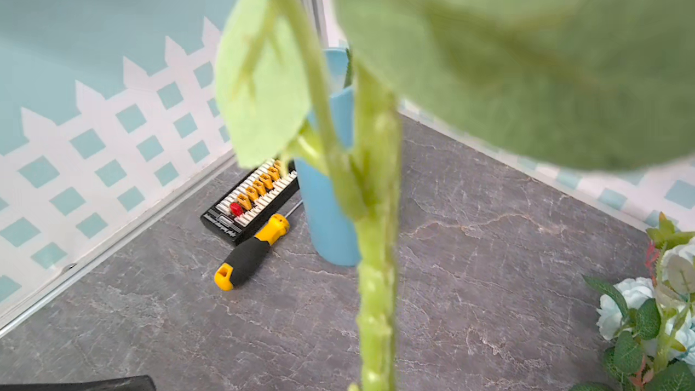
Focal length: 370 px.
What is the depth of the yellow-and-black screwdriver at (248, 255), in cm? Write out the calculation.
Actual span ~ 10.8 cm
Edges: (222, 289), (281, 214)
Span in pixels = sqrt((281 - 222)**2 + (289 - 214)**2) = 95 px
Depth = focal length * actual span / span in pixels = 370 * 10.8 / 95 = 42.1 cm
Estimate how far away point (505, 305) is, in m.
0.41
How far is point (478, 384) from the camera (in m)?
0.36
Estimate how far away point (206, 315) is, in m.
0.42
